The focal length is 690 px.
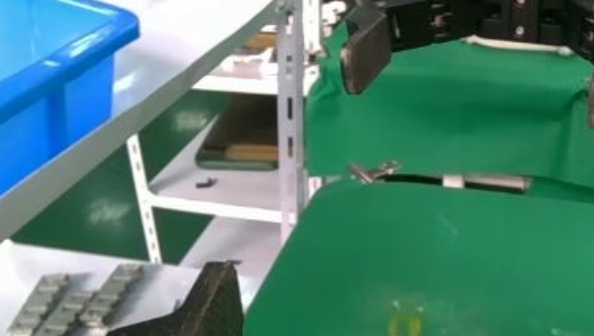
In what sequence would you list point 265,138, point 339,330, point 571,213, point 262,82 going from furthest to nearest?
point 265,138 > point 262,82 > point 571,213 > point 339,330

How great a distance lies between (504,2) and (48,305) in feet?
2.48

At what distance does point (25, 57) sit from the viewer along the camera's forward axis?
0.49 m

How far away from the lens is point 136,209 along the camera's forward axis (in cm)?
234.5

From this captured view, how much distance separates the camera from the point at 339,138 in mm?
1425

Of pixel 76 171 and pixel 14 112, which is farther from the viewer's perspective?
pixel 76 171

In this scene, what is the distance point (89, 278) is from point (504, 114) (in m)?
0.83

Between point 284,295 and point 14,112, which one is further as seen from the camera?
point 284,295

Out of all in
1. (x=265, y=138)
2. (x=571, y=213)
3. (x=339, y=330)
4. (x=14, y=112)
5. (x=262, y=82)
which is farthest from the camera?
(x=265, y=138)

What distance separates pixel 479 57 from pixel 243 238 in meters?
0.86

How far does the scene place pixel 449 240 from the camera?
0.80 m

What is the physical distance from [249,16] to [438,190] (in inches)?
14.93

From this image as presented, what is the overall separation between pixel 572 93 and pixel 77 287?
95.4 cm

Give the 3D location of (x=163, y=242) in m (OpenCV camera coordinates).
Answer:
(-0.384, 0.223, 2.095)

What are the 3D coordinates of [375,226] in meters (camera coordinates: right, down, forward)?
(0.098, 0.072, 0.835)

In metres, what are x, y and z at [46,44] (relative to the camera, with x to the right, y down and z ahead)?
(-0.157, -0.077, 0.481)

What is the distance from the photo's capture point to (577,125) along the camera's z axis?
1.31 metres

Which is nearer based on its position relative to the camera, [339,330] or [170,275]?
[339,330]

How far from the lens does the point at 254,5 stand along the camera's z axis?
67.8 centimetres

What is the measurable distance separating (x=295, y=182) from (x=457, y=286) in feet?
0.89

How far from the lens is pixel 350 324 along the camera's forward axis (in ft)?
2.25

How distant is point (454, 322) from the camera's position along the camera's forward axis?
2.210 ft

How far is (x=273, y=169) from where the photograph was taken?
1948mm
